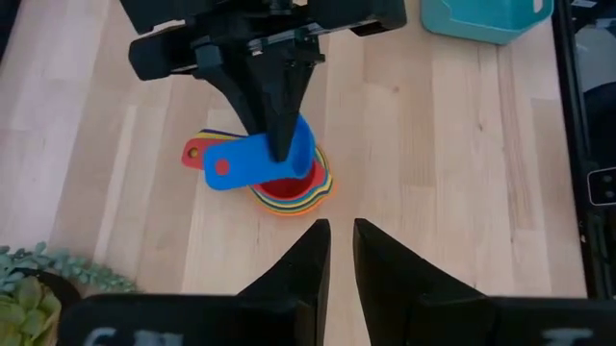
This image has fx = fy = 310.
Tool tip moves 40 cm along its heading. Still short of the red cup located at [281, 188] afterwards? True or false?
False

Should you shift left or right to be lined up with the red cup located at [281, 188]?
The red cup located at [281, 188]? left.

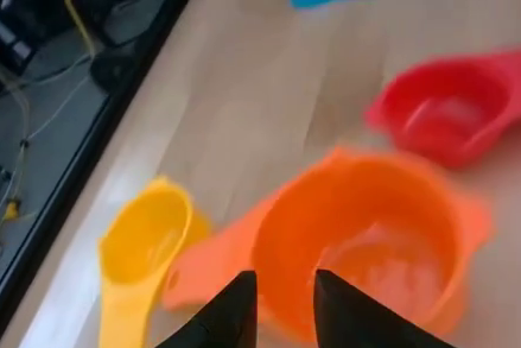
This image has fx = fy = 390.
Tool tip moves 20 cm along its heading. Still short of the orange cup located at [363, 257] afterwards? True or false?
False

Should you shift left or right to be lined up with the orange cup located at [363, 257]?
The orange cup located at [363, 257]? right.

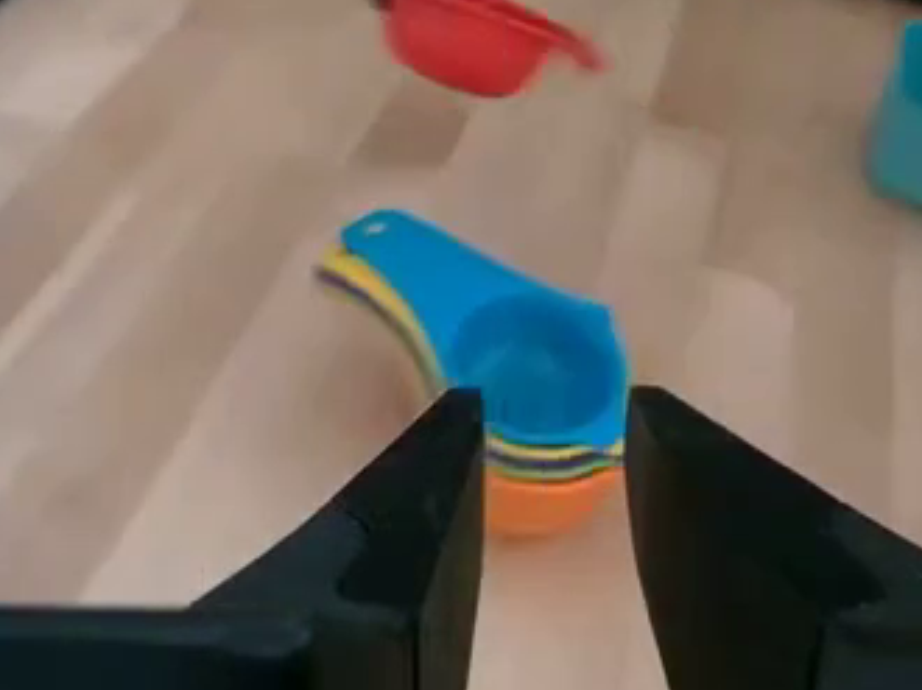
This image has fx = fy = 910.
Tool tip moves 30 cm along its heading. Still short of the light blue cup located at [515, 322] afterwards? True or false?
False

